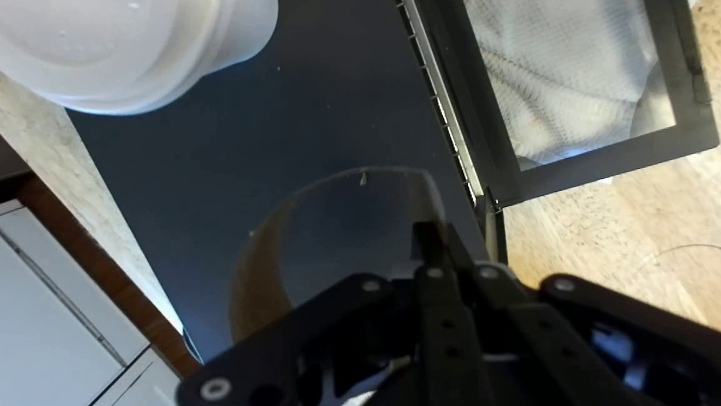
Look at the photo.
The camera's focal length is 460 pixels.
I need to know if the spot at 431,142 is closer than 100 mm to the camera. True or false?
false
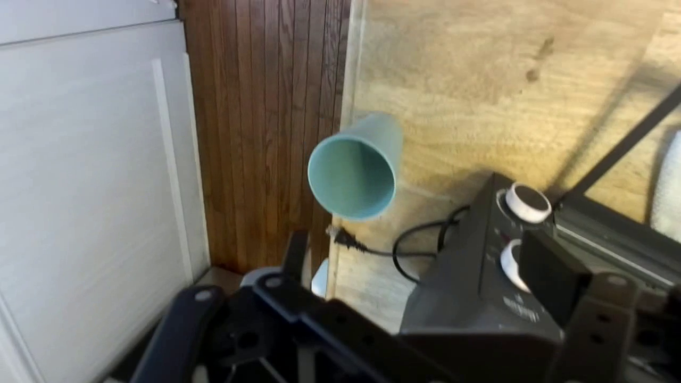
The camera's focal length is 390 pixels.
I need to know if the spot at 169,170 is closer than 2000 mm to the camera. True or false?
true
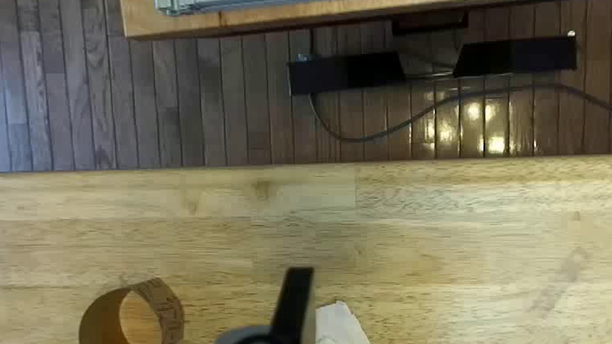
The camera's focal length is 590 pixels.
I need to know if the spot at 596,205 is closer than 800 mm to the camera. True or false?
true
